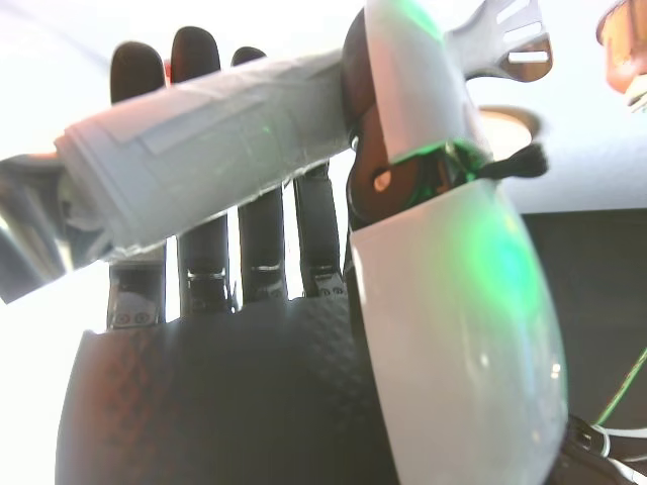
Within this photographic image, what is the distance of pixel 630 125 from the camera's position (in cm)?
29.4

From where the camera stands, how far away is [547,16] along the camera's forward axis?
185 mm

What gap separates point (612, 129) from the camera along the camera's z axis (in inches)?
12.07

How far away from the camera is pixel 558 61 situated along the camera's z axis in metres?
0.221

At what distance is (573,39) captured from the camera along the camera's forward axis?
19.9 cm

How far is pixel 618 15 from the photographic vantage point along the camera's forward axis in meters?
0.170

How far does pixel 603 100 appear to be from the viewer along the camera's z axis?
0.260 metres

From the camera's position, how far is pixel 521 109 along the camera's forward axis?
11.28 inches

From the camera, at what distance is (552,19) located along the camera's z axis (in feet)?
0.611
